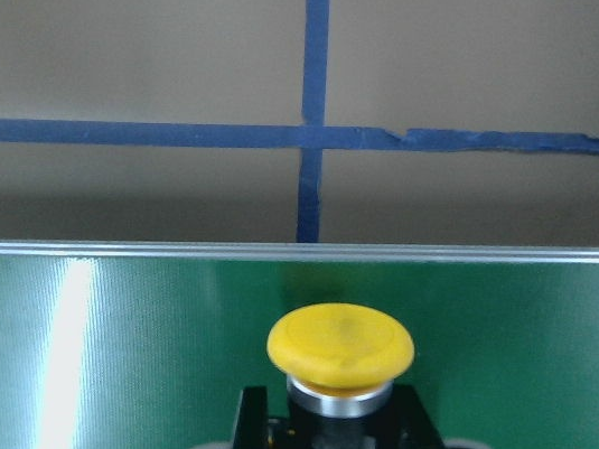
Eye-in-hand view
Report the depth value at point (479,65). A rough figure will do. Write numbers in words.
Twenty-three centimetres.

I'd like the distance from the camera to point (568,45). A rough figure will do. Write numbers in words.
Twenty-three centimetres.

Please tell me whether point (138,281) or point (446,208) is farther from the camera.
Point (446,208).

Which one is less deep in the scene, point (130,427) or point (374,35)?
Point (130,427).

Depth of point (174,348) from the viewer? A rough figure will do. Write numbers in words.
Seventeen centimetres.

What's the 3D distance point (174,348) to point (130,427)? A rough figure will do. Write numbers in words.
Three centimetres.

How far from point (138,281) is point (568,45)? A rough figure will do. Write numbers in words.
Twenty centimetres.

